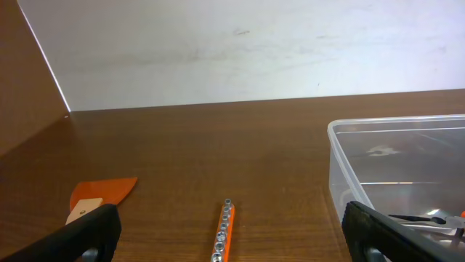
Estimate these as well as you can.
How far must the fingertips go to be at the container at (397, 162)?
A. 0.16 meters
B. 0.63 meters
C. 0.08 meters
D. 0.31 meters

D. 0.31 meters

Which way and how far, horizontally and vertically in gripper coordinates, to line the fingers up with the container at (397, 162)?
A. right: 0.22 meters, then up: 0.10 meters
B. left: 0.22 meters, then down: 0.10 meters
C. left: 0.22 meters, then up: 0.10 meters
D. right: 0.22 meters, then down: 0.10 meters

D. right: 0.22 meters, then down: 0.10 meters

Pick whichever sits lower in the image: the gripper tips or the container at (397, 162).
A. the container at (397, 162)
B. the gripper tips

B. the gripper tips

